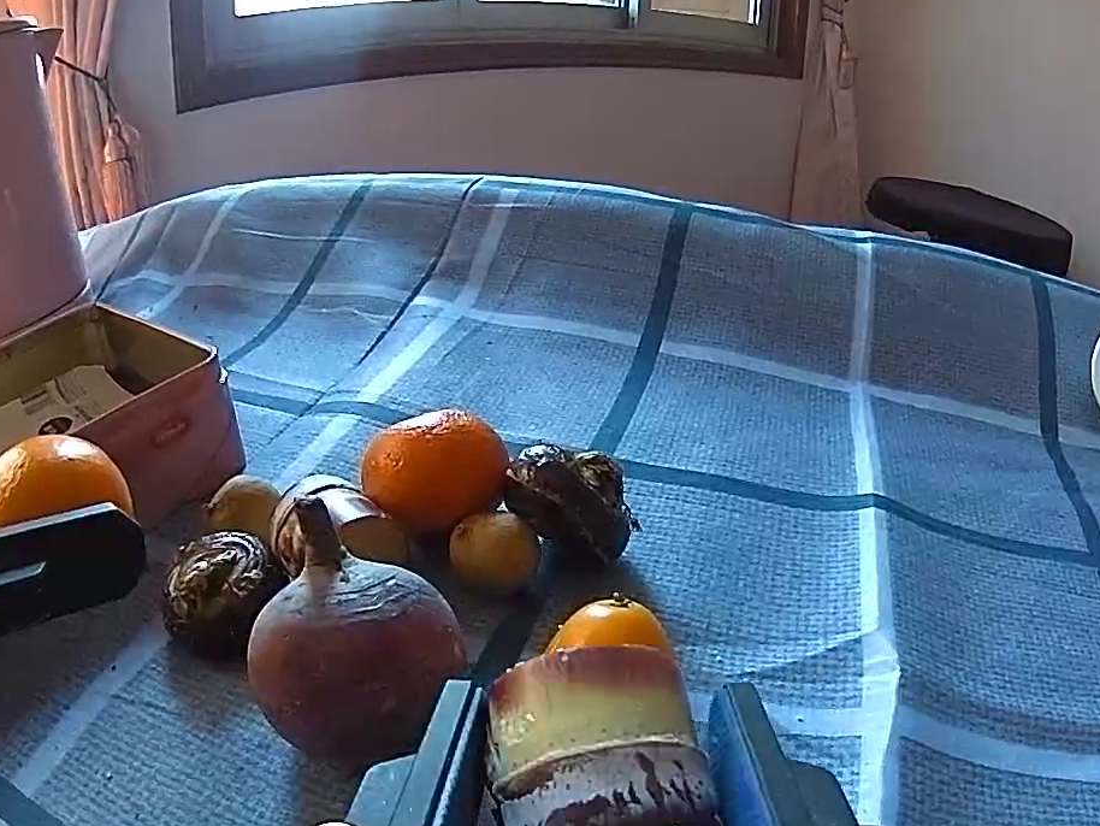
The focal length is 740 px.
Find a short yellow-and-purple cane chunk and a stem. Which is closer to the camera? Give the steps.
Short yellow-and-purple cane chunk: at (592, 742), depth ≈ 9.8 cm
Stem: at (320, 532), depth ≈ 16.1 cm
Compare the depths: 9.8 < 16.1
Closer: short yellow-and-purple cane chunk
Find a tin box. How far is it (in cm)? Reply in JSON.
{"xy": [153, 429], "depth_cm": 22.7}
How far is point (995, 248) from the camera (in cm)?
160.9
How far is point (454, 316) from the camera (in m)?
0.371
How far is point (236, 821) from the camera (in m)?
0.150
